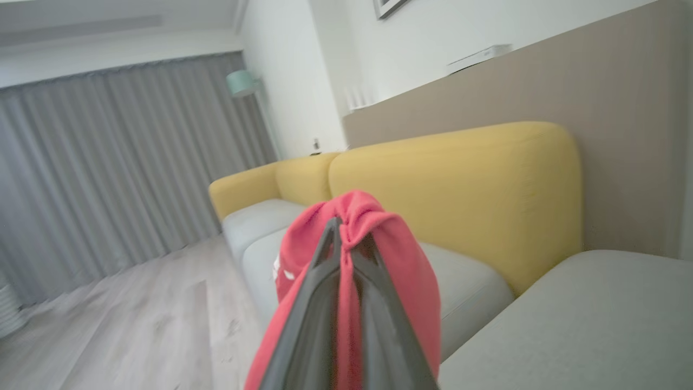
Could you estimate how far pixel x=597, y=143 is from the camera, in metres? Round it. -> 0.71 metres
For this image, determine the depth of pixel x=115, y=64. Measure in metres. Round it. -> 2.64 metres
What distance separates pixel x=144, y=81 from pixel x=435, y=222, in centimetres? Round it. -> 347 centimetres
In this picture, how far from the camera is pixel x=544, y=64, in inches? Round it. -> 30 inches
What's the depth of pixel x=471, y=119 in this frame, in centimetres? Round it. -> 102 centimetres
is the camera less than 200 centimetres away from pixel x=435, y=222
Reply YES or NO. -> YES
